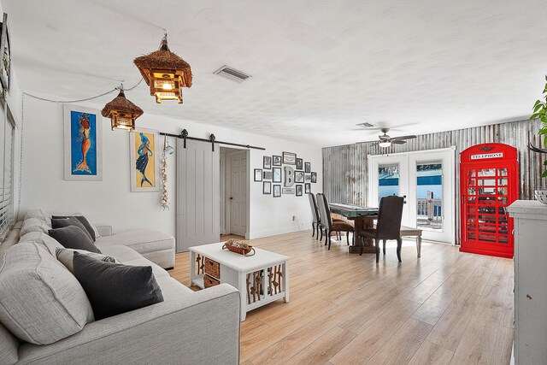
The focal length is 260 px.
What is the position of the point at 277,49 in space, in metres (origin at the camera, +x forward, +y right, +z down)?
(2.28, 0.03, -1.17)

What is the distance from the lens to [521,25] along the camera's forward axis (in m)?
1.90

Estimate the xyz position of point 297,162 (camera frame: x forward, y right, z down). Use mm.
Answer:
(7004, 632, -529)

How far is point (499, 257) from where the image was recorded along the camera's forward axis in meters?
4.47

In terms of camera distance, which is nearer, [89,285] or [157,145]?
[89,285]

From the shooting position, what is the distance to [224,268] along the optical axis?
2.61m

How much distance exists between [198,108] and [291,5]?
2.68 meters

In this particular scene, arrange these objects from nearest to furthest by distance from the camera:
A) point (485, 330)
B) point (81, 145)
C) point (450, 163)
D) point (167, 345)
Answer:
point (167, 345) < point (485, 330) < point (81, 145) < point (450, 163)

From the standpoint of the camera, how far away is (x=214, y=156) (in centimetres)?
518

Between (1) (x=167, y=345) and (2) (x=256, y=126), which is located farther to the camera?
(2) (x=256, y=126)

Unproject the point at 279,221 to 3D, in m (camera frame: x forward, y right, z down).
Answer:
(6.58, 0.14, 0.99)

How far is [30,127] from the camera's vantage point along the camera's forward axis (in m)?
3.40

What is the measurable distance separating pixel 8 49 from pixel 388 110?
432 cm

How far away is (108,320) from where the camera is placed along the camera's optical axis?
1108 mm

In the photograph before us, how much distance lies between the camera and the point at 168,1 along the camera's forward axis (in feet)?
5.54

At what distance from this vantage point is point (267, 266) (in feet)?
8.18

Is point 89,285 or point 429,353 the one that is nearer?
point 89,285

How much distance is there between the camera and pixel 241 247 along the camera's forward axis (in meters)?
2.78

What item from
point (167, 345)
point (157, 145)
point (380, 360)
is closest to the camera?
point (167, 345)

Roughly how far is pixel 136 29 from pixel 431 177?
19.1 ft

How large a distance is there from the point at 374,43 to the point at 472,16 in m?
0.65

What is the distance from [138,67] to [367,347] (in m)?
2.48

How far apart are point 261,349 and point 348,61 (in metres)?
2.59
